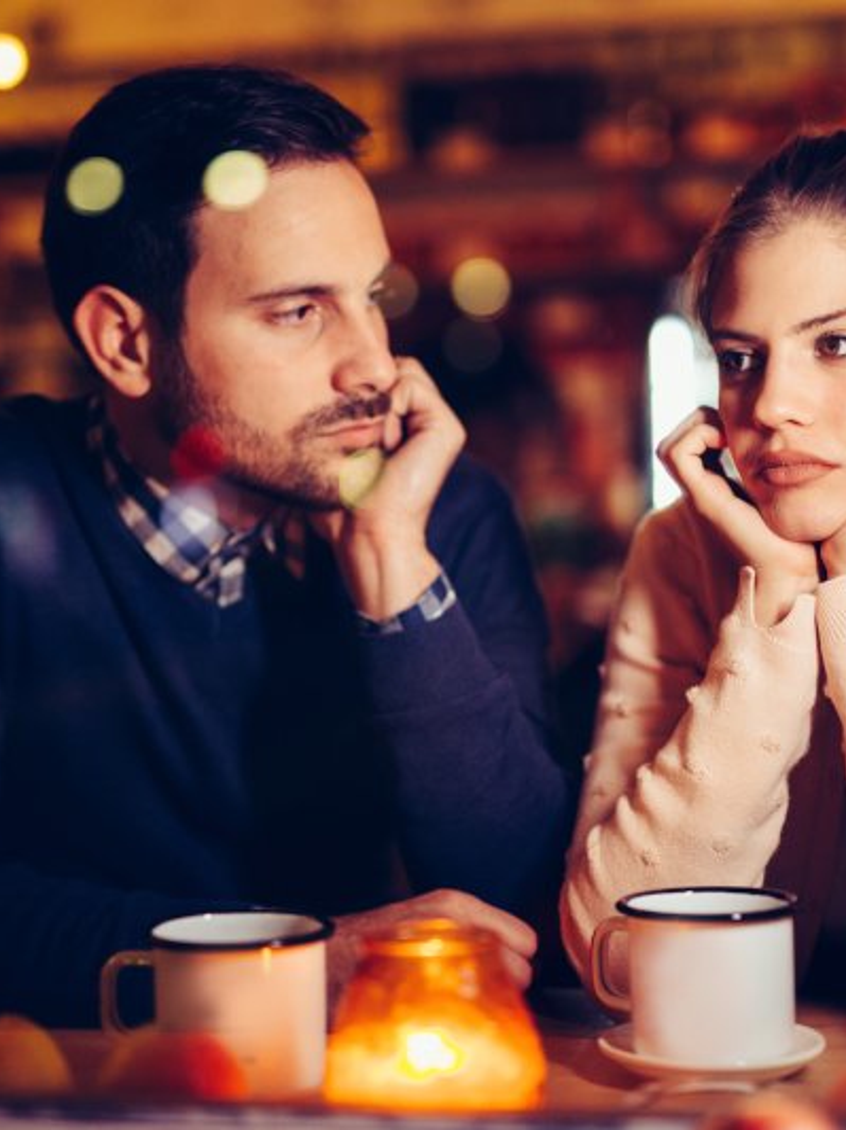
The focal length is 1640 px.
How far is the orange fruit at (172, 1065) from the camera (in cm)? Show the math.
Edge pixels: (101, 1069), (245, 1081)
Physical span ~ 8.1 cm
Apparent span = sqrt((245 - 101)**2 + (1081 - 1069)**2) = 144 px
Depth = focal length * physical span / apparent span = 1640 * 8.1 / 144 = 92.2 cm
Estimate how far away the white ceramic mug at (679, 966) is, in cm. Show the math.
Edge pixels: (589, 977), (796, 977)
Physical span ~ 12.7 cm
Apparent span = 796 - 589 = 207 px
Depth = focal length * physical span / apparent span = 1640 * 12.7 / 207 = 100.6 cm
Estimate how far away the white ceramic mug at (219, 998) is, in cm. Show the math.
Edge pixels: (99, 1004), (327, 1004)
Physical span ~ 13.6 cm
Apparent span = 327 - 99 = 228 px
Depth = focal length * physical span / apparent span = 1640 * 13.6 / 228 = 97.8 cm
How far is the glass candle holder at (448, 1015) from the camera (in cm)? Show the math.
Edge pixels: (325, 1060), (546, 1060)
Physical span ~ 13.0 cm
Apparent span = 546 - 325 = 221 px
Depth = focal length * physical span / apparent span = 1640 * 13.0 / 221 = 96.5 cm
